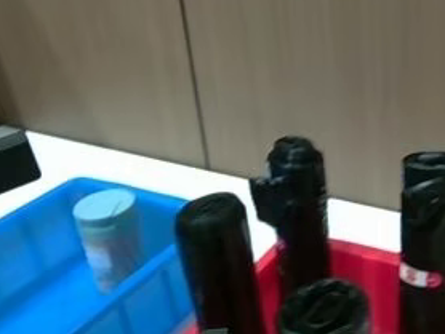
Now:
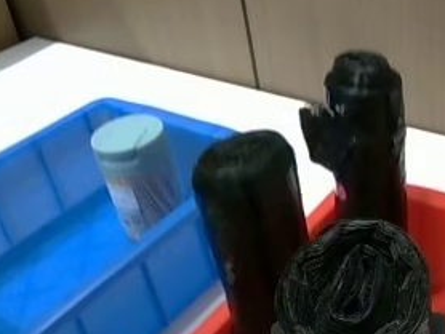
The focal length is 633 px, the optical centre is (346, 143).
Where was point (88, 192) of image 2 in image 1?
[63, 257]
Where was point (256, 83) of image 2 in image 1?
[206, 165]
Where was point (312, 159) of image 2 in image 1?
[259, 216]
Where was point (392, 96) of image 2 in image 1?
[317, 169]
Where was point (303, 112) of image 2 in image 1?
[251, 181]
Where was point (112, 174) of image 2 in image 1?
[91, 238]
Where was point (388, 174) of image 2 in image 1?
[315, 229]
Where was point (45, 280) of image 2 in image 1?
[28, 331]
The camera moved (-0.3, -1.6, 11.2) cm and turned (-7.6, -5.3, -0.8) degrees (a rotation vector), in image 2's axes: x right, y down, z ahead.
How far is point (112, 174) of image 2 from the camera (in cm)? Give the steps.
Same point in image 1: (91, 238)
Lens distortion: small
Corrected for the turn = (91, 238) rotated by (7.6, 5.3, 0.8) degrees = (158, 149)
Shift in x = 158 − 112 = 46 px
Pixels from centre = 158 − 346 = -188 px
Depth = (focal length × move right − pixels from centre × move ahead) / shift = (633 × (-0.3) − (-188) × 11.2) / 46 = (-189.9 − (-2105.6)) / 46 = 1915.7 / 46 = 41.6 cm
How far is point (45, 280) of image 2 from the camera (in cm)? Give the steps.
Same point in image 1: (28, 331)
Lens distortion: small
Corrected for the turn = (28, 331) rotated by (7.6, 5.3, 0.8) degrees = (104, 233)
Shift in x = 104 − 45 = 59 px
Pixels from centre = 104 − 346 = -242 px
Depth = (focal length × move right − pixels from centre × move ahead) / shift = (633 × (-0.3) − (-242) × 11.2) / 59 = (-189.9 − (-2710.4)) / 59 = 2520.5 / 59 = 42.7 cm
